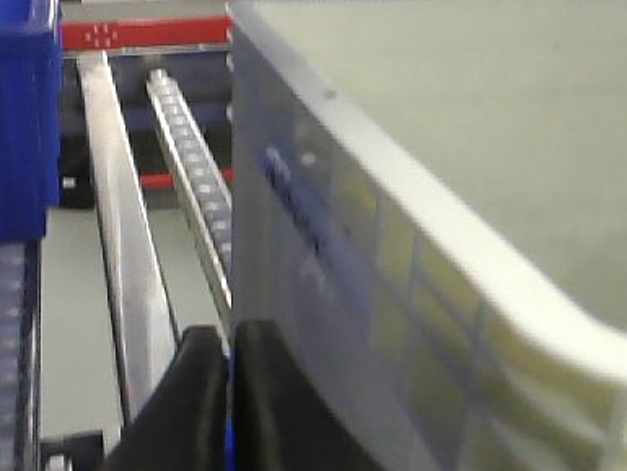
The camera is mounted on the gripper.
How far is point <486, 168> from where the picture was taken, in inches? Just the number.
16.7

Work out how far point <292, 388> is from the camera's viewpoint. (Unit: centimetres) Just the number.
9.7

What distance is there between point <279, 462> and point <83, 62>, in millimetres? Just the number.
975

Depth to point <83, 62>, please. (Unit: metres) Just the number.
0.981

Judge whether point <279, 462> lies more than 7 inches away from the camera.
no

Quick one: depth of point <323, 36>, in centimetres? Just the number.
36.7

